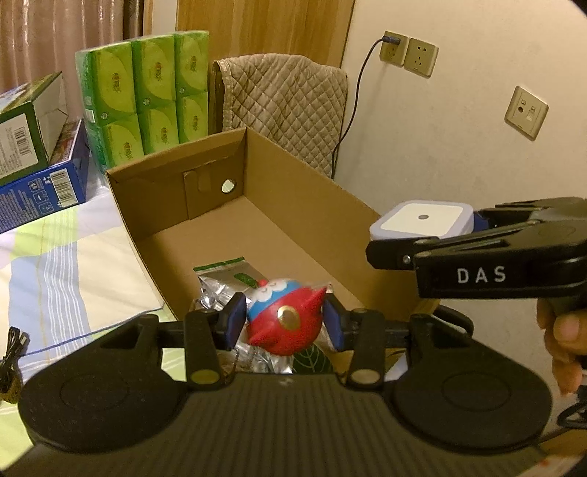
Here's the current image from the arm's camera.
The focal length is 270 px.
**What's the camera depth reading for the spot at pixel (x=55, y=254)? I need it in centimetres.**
~31.4cm.

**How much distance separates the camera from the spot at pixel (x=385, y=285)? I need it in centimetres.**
~29.8cm.

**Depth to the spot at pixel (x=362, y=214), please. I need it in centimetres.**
~28.6cm.

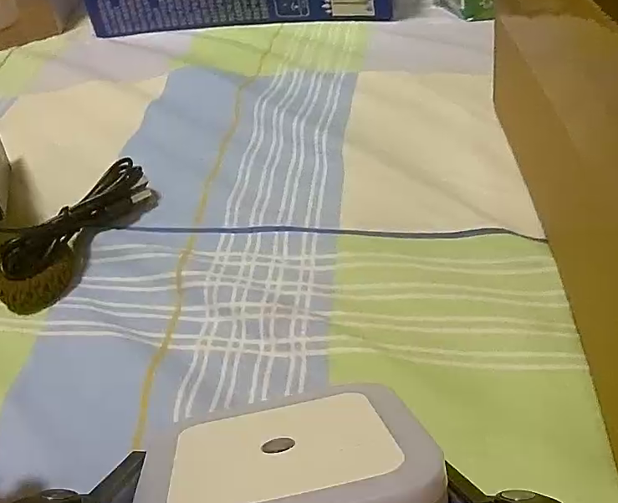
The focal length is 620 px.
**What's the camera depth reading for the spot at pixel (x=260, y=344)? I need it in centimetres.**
~26.6cm.

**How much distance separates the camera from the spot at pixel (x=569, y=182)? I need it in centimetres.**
~24.1cm.

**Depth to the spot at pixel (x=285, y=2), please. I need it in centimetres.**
~50.4cm.

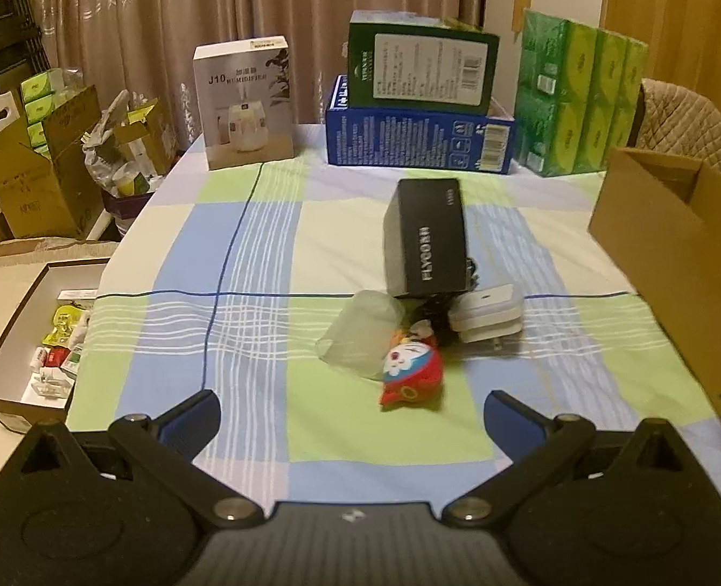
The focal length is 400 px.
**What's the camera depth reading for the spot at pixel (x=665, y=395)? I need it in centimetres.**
~29.4cm.

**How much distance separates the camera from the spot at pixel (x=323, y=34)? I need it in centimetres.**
~126.3cm.

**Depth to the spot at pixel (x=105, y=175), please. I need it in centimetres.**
~92.7cm.

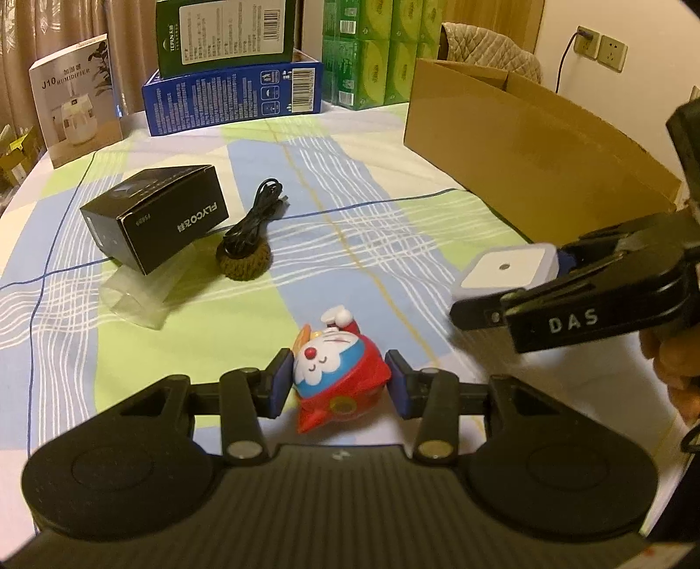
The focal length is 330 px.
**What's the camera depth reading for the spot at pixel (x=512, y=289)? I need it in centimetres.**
~16.1cm.

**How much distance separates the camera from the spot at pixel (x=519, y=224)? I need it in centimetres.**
~30.6cm.

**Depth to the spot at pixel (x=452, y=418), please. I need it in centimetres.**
~7.2cm.

